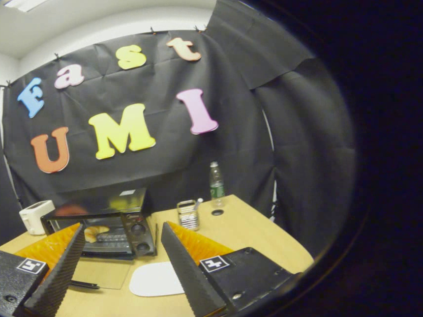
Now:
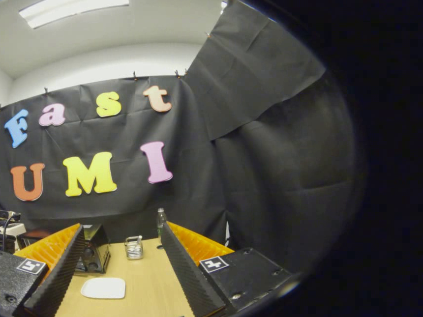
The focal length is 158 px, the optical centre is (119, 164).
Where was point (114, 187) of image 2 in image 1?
[152, 142]
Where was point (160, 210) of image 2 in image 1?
[213, 164]
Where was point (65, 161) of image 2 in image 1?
[91, 120]
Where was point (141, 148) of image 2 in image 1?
[178, 96]
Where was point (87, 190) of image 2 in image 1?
[121, 149]
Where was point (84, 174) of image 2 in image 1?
[115, 131]
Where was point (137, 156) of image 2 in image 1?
[174, 105]
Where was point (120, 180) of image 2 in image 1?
[158, 133]
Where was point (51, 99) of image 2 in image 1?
[64, 62]
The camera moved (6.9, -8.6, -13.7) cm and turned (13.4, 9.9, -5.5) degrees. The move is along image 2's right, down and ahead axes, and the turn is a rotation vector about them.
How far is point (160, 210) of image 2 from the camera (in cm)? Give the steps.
Same point in image 1: (213, 164)
Lens distortion: too large to triangulate
Depth by eye ≈ 72.0 cm
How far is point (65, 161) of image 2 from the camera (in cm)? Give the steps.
Same point in image 1: (91, 120)
Lens distortion: too large to triangulate
Depth by eye ≈ 106.2 cm
